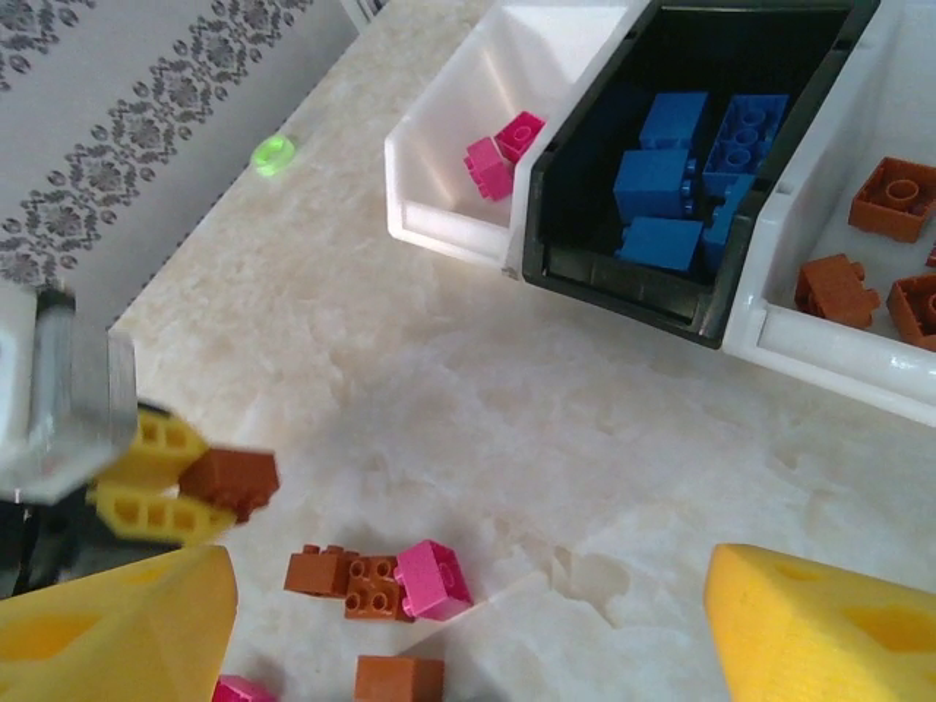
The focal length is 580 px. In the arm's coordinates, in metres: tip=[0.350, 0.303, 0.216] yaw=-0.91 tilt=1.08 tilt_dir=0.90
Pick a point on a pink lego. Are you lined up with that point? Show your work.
Pink lego: at (430, 576)
Spot straight below the gripper: (658, 668)
Offset right in the picture ≈ -0.096 m
Offset up in the picture ≈ 0.041 m
Picture right, in the arm's axes = (cos(yaw), sin(yaw)) = (cos(-0.91), sin(-0.91)) = (0.614, -0.790)
Picture up, in the arm's axes = (-sin(yaw), cos(yaw)) = (0.790, 0.614)
Move = offset right × picture right + offset up × picture up = -0.096 × (0.614, -0.790) + 0.041 × (0.790, 0.614) = (-0.027, 0.101) m
New position = tip + move = (0.350, 0.303) + (-0.027, 0.101) = (0.323, 0.404) m
Length of the move = √((-0.027)² + 0.101²) = 0.105 m
Lined up (within 0.02 m)? 0.105 ≥ 0.02, so no
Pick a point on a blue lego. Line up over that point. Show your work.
Blue lego: at (658, 242)
Spot straight below the gripper: (658, 668)
Offset right in the picture ≈ 0.042 m
Offset up in the picture ≈ 0.201 m
Picture right, in the arm's axes = (cos(yaw), sin(yaw)) = (cos(-0.91), sin(-0.91)) = (0.614, -0.790)
Picture up, in the arm's axes = (-sin(yaw), cos(yaw)) = (0.790, 0.614)
Move = offset right × picture right + offset up × picture up = 0.042 × (0.614, -0.790) + 0.201 × (0.790, 0.614) = (0.185, 0.090) m
New position = tip + move = (0.350, 0.303) + (0.185, 0.090) = (0.535, 0.393) m
Length of the move = √(0.185² + 0.090²) = 0.206 m
Lined up before the move (within 0.02 m)? 0.206 ≥ 0.02, so no
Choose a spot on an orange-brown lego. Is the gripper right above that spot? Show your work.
Orange-brown lego: at (892, 205)
Spot straight below the gripper: (658, 668)
Offset right in the picture ≈ 0.153 m
Offset up in the picture ≈ 0.195 m
Picture right, in the arm's axes = (cos(yaw), sin(yaw)) = (cos(-0.91), sin(-0.91)) = (0.614, -0.790)
Picture up, in the arm's axes = (-sin(yaw), cos(yaw)) = (0.790, 0.614)
Move = offset right × picture right + offset up × picture up = 0.153 × (0.614, -0.790) + 0.195 × (0.790, 0.614) = (0.248, -0.001) m
New position = tip + move = (0.350, 0.303) + (0.248, -0.001) = (0.598, 0.302) m
Length of the move = √(0.248² + (-0.001)²) = 0.248 m
Lined up (within 0.02 m)? 0.248 ≥ 0.02, so no
